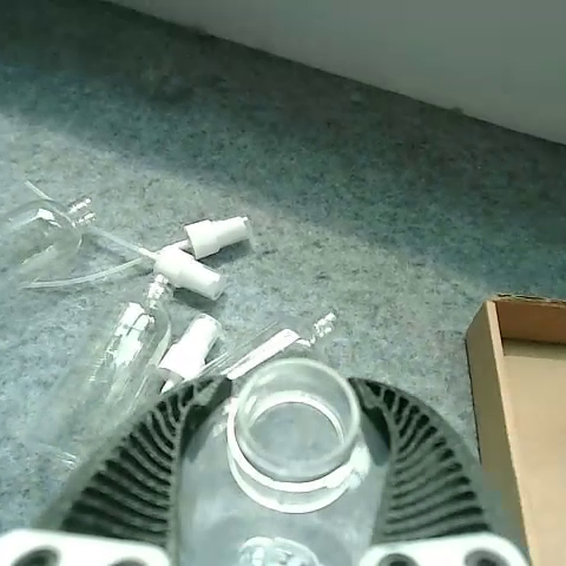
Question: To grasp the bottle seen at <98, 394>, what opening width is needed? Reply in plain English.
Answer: The bottle seen at <98, 394> measures 1.8 inches across.

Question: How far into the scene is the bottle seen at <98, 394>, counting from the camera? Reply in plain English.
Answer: The distance between the lens and the bottle seen at <98, 394> is 11.8 inches.

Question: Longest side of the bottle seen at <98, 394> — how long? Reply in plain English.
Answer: End to end, the bottle seen at <98, 394> spans about 4.3 inches.

